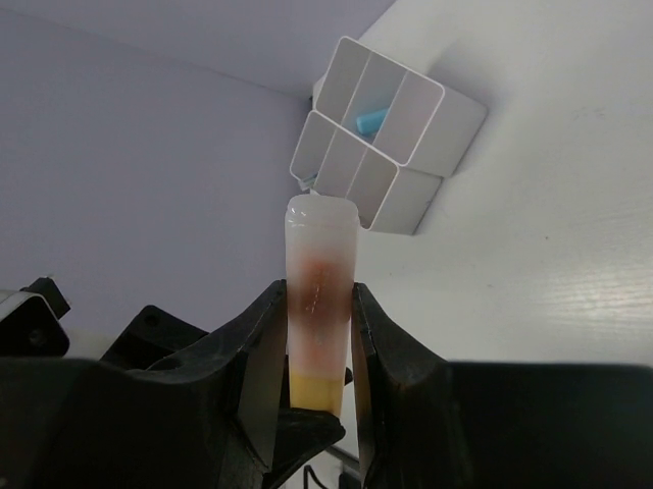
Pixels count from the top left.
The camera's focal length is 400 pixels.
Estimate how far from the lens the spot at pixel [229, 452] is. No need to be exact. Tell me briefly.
Its depth is about 68 mm.
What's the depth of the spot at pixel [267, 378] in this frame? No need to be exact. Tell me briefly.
Estimated at 98 mm.
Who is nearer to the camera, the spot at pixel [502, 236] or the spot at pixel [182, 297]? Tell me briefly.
The spot at pixel [502, 236] sits closer.
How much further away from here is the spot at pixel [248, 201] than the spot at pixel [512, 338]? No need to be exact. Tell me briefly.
Around 419 mm, I think.
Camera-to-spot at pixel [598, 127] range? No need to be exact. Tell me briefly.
Roughly 338 mm.
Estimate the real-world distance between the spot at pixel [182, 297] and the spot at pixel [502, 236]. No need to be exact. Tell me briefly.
Straight line: 547 mm.
